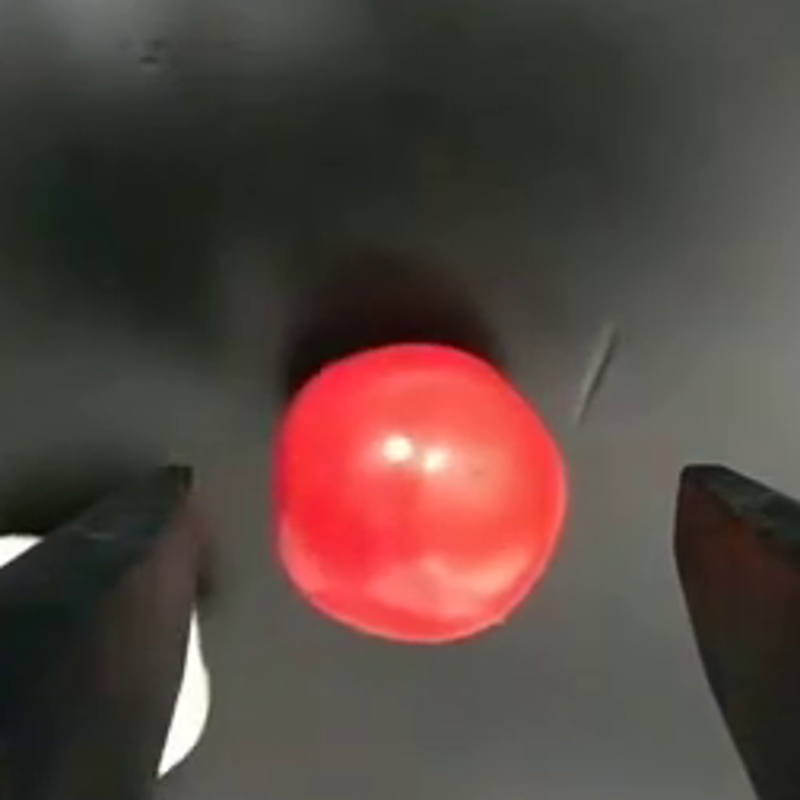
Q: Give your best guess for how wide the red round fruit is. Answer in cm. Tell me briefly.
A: Around 3.1 centimeters, I'd say.
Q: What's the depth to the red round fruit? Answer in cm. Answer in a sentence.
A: I'd estimate 10.4 centimeters.
